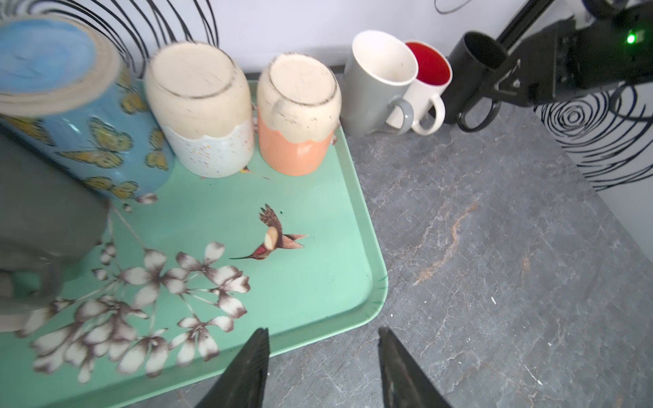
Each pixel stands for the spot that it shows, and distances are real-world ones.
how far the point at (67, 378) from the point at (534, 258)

about 52.9cm

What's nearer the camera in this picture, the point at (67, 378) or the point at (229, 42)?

the point at (67, 378)

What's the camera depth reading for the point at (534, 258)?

about 32.9cm

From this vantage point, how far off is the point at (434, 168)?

about 35.1cm

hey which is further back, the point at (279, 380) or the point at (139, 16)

the point at (139, 16)

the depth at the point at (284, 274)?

about 24.1cm

